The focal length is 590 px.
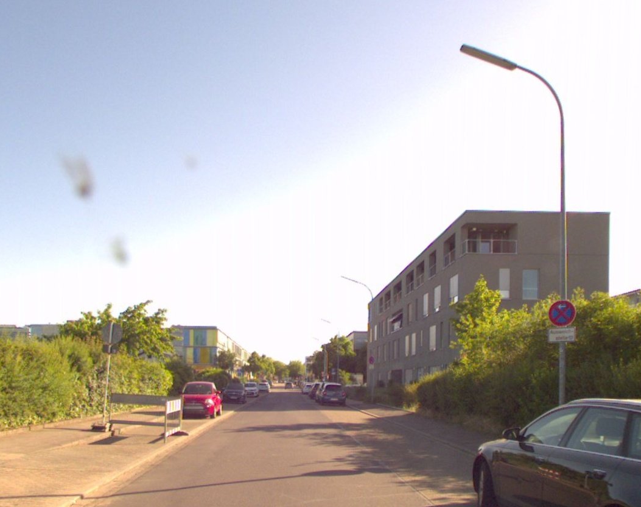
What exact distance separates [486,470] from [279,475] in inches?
141

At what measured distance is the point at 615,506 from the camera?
14.5ft

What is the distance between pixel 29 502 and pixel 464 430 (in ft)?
47.5

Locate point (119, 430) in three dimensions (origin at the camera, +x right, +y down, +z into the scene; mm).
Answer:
(-5638, 4812, 15490)

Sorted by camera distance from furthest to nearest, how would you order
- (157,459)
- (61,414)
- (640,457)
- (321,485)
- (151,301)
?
(151,301)
(61,414)
(157,459)
(321,485)
(640,457)

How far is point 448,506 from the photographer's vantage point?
7.00 metres

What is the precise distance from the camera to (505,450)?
6.42 metres

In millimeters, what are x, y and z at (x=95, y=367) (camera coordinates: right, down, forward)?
(-7620, 3738, 19051)

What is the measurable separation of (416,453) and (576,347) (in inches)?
198

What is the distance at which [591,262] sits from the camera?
163 feet

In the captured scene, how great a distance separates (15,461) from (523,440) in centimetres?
791

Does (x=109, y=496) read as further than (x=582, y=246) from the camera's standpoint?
No

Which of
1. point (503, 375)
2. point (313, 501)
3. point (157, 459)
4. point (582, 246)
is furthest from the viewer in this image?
point (582, 246)

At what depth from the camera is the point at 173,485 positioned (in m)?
8.14

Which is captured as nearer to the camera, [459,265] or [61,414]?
[61,414]

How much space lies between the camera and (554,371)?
1443 centimetres

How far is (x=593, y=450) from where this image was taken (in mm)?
4959

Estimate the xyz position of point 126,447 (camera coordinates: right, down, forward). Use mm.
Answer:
(-4409, 4275, 12517)

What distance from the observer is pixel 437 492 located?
797 cm

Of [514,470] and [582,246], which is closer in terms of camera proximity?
[514,470]

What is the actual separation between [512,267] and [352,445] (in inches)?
1493

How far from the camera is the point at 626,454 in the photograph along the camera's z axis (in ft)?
14.6

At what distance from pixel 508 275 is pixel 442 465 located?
3977 centimetres
